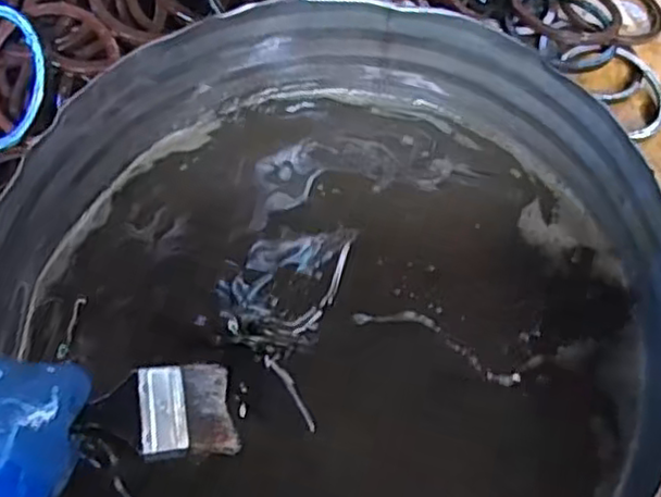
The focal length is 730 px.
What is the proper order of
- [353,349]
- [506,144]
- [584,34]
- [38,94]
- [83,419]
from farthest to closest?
[584,34]
[38,94]
[506,144]
[353,349]
[83,419]

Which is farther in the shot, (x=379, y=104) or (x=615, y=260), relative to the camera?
(x=379, y=104)

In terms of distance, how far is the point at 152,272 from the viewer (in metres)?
0.682

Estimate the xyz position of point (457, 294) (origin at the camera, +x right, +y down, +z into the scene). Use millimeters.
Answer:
(120, 42, 685)

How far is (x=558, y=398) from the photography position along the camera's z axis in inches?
25.06

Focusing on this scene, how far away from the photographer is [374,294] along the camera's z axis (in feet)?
2.251

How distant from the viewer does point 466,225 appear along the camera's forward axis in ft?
2.369

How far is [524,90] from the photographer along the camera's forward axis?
2.311ft

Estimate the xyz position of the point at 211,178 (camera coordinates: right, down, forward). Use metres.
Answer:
(-0.124, -0.074, 0.770)

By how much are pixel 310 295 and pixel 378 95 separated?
268mm

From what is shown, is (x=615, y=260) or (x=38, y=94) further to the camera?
(x=38, y=94)

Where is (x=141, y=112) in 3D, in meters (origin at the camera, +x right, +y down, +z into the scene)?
(-0.188, -0.137, 0.733)

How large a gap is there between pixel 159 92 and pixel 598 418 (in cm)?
51.6

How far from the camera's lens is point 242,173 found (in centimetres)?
77.3

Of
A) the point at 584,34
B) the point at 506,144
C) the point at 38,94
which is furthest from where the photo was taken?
the point at 584,34

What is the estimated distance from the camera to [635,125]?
1.106 meters

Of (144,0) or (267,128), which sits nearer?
(267,128)

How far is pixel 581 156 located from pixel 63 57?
2.389 feet

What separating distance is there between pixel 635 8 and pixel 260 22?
82.1 centimetres

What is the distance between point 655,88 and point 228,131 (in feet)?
2.399

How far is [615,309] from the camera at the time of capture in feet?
2.232

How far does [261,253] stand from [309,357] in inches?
4.37

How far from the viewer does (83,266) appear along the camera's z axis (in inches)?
27.41
